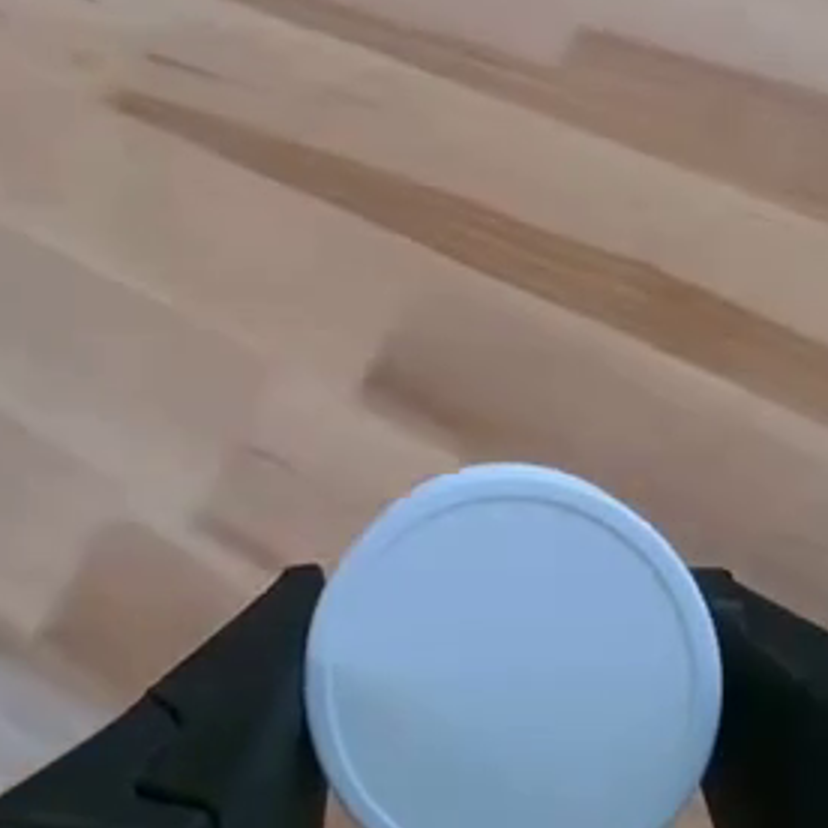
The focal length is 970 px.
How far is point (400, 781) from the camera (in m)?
0.081
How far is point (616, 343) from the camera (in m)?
0.226
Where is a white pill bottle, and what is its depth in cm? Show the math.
Position in the image: (508, 682)
Edge pixels: (355, 544), (671, 821)
Size in pixels = √((671 - 355)² + (821 - 544)²) = 420 px
Real size ≈ 3.5 cm
Distance = focal length × real size / size in pixels = 970 × 3.5 / 420 = 8.1 cm
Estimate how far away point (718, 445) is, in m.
0.215
